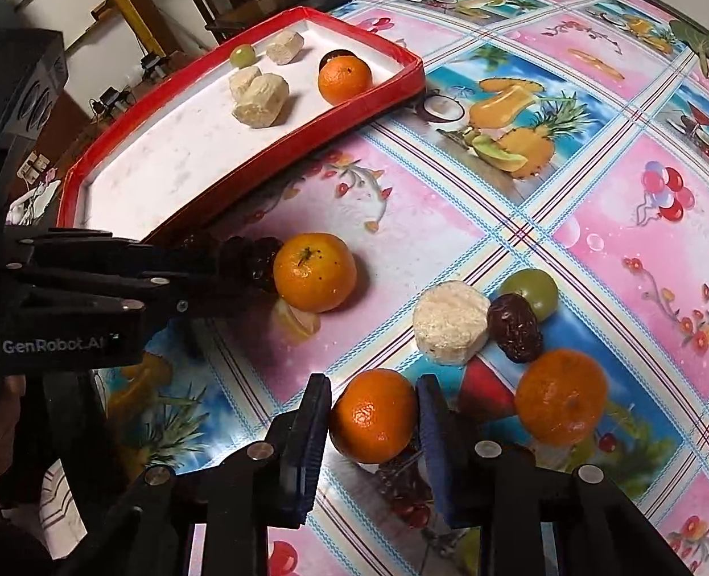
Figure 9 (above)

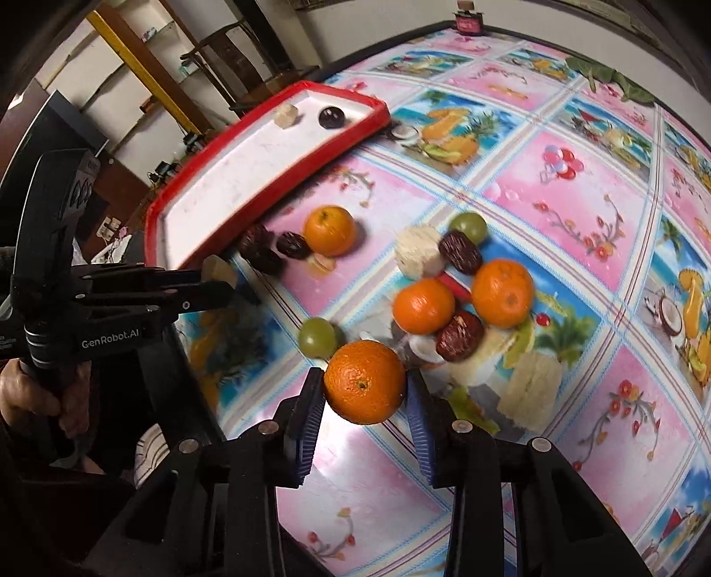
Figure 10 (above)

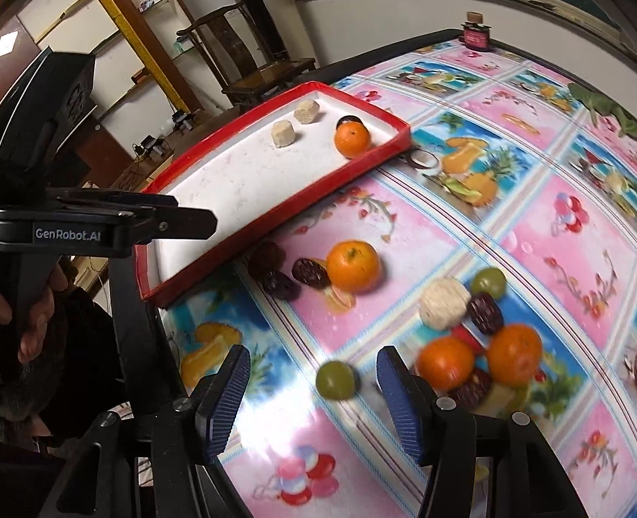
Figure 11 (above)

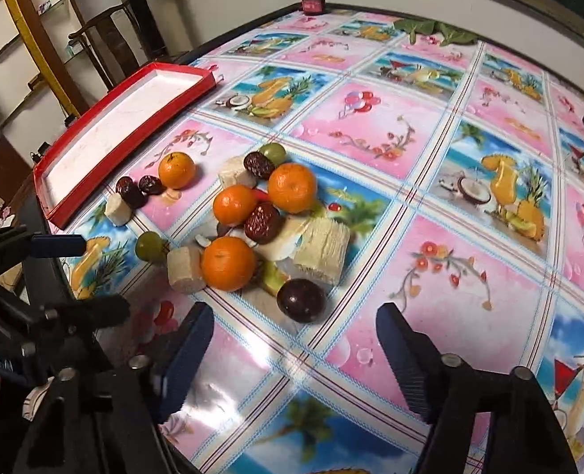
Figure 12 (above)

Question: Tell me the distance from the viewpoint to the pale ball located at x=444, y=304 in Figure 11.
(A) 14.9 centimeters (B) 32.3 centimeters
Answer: A

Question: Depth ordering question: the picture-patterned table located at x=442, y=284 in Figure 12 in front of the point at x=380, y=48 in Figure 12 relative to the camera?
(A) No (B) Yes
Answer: B

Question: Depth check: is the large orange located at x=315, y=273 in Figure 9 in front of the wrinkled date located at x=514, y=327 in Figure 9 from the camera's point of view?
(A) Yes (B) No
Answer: B

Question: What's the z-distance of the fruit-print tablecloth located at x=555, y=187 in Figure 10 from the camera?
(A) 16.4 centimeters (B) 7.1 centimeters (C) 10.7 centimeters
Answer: A

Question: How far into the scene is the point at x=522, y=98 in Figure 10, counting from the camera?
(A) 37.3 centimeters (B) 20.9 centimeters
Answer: B

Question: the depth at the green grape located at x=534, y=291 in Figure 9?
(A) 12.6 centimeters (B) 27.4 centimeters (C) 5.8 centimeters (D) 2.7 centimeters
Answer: A

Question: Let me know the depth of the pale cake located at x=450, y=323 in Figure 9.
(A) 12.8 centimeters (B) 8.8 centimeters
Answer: A

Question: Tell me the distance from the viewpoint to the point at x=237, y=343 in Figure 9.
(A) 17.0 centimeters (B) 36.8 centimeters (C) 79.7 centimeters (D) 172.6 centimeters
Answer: A

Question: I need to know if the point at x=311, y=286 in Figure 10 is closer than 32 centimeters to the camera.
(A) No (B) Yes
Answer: B

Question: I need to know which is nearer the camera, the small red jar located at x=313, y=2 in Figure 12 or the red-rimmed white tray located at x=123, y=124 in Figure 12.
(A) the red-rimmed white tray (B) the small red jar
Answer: A

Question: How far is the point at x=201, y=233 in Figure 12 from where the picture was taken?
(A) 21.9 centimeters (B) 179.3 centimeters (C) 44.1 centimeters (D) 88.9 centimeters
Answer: A

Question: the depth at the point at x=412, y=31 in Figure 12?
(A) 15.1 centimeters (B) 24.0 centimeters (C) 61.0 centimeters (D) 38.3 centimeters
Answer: D

